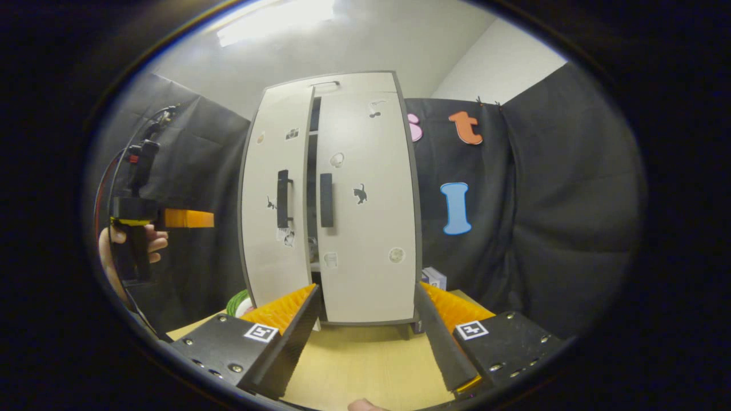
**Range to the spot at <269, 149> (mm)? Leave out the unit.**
468

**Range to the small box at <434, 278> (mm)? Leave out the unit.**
526

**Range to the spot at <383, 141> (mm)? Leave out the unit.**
476

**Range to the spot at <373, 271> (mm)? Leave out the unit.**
438

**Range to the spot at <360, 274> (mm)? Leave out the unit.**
438

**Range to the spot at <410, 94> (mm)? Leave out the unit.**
2027

